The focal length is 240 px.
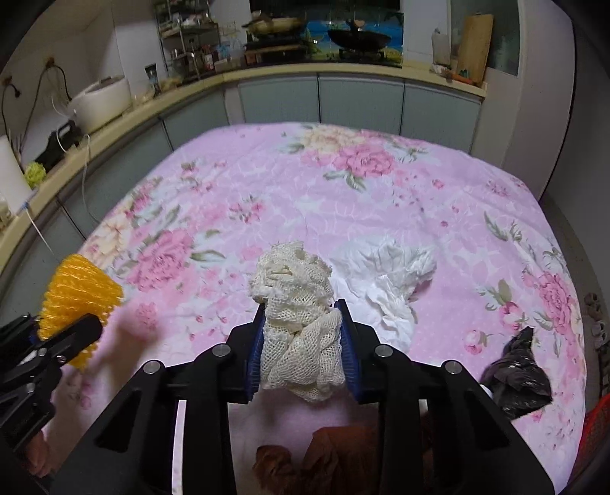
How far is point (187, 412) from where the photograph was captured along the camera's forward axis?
0.048 m

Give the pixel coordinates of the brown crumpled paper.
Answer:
(324, 453)

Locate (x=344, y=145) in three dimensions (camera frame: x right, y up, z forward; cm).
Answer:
(6.0, 15.1, 31.2)

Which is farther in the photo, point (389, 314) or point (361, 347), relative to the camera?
point (389, 314)

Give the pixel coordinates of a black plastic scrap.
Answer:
(520, 373)

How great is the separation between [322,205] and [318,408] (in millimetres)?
183

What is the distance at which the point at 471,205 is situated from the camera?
22.2cm

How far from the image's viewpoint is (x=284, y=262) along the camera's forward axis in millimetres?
114

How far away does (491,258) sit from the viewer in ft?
0.567

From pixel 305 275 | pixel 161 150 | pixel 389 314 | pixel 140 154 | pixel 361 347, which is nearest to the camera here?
pixel 361 347

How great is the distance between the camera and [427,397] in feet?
0.204

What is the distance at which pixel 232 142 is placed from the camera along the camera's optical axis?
345 mm

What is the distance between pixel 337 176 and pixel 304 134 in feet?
0.421

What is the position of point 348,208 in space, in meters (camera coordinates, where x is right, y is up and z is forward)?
(0.046, 0.042, 0.232)

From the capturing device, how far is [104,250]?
222mm

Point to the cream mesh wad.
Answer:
[296, 316]

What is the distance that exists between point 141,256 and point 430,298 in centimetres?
27.8

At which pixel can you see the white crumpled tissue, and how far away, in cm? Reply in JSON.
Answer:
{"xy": [389, 274], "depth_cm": 15.0}

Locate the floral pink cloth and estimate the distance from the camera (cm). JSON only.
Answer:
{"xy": [381, 198], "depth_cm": 23.9}

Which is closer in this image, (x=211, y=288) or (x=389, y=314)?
(x=389, y=314)

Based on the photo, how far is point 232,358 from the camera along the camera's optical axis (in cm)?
7.4

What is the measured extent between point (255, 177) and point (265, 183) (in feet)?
0.072
